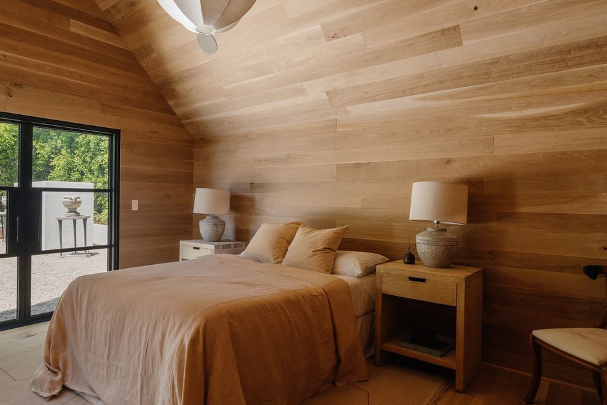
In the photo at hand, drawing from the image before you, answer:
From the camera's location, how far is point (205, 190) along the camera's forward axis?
13.7ft

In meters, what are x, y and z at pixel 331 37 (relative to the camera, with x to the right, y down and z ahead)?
(0.20, -1.21, 2.94)

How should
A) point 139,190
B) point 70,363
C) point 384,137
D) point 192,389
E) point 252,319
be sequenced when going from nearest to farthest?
point 192,389 < point 252,319 < point 70,363 < point 384,137 < point 139,190

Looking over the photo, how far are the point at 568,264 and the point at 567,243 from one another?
133 mm

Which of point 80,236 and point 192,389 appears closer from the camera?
point 192,389

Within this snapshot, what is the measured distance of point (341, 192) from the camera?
11.9ft

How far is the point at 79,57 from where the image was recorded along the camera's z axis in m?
3.62

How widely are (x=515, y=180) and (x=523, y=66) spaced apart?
0.73 meters

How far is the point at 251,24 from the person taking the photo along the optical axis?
123 inches

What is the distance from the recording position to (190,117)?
4497 millimetres

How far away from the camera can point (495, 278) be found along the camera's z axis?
2860mm

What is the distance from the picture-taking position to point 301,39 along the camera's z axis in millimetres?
3061

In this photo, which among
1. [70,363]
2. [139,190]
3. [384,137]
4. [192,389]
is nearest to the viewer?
[192,389]

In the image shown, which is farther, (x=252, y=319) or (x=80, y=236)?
(x=80, y=236)

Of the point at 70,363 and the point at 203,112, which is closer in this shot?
the point at 70,363

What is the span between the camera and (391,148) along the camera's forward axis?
10.8ft

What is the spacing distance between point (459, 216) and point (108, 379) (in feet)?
7.50

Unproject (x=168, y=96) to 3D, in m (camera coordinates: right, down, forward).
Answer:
(-1.50, -1.18, 4.36)

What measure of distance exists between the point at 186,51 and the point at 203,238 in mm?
1963

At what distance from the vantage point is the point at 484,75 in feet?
8.81

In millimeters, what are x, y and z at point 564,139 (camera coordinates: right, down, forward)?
(1618, -396, 2592)

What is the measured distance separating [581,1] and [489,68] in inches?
22.4

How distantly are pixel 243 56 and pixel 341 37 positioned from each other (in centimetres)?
95
